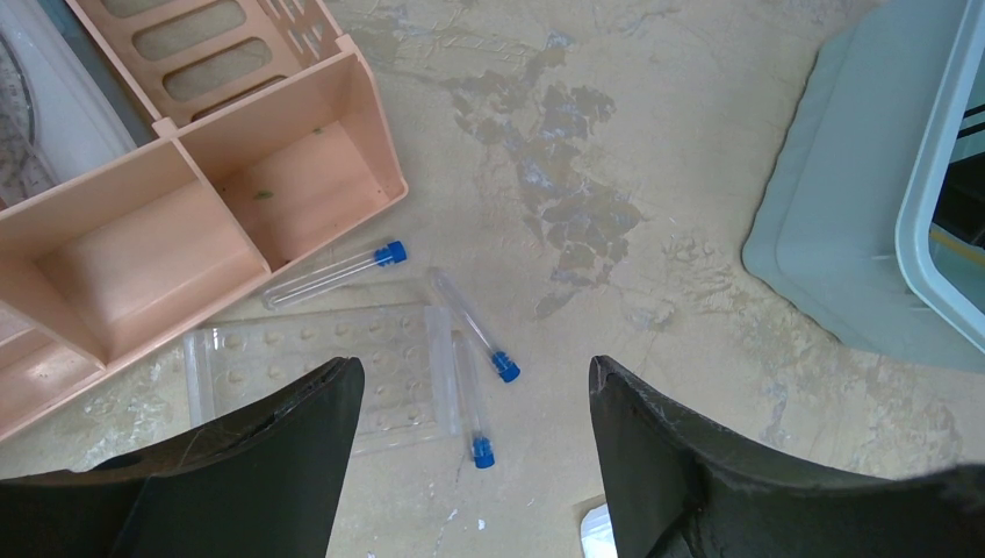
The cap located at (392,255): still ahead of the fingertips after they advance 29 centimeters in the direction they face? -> Nope
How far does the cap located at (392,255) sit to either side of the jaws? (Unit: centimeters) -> 5.6 centimeters left
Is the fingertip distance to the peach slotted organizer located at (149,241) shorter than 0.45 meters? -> Yep
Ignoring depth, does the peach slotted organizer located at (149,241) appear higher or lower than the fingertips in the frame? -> Higher
